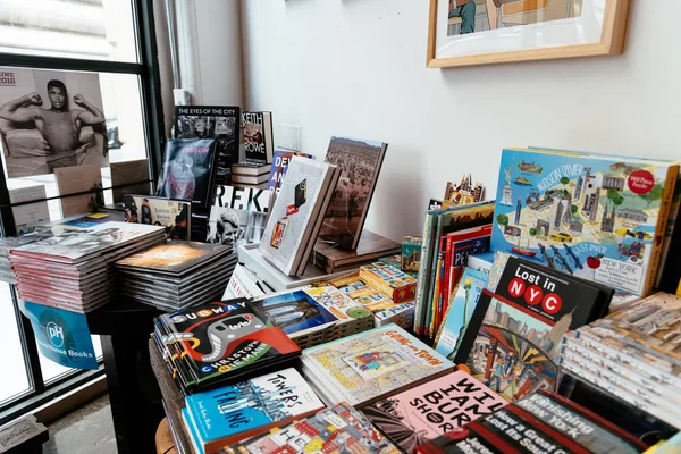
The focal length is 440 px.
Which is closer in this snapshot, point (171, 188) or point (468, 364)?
point (468, 364)

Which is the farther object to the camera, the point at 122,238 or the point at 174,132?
the point at 174,132

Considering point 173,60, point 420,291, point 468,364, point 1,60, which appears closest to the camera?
point 468,364

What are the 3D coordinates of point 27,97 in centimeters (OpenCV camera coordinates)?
(-127, -53, 177)

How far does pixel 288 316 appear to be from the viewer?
3.42 ft

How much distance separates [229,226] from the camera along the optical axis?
172 cm

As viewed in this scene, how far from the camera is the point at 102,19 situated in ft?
6.64

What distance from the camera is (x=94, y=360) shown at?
1.46 m

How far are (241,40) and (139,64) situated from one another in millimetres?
521

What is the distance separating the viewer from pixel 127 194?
77.4 inches

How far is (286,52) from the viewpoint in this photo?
1.94 m

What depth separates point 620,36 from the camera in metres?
0.89

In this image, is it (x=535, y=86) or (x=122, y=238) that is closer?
(x=535, y=86)

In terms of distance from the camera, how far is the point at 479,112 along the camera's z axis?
3.98ft

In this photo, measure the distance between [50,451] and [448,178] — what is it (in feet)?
6.62

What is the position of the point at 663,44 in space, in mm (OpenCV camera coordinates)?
(625, -353, 847)

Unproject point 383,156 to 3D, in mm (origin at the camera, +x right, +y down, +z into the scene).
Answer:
(131, -219, 1352)

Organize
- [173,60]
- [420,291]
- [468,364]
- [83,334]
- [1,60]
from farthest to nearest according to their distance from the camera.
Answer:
[173,60], [1,60], [83,334], [420,291], [468,364]

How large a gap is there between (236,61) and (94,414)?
6.19ft

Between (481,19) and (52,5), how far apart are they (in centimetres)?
182

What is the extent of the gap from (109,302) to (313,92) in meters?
1.10

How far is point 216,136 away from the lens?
194cm

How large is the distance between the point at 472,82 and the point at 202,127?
1243 millimetres
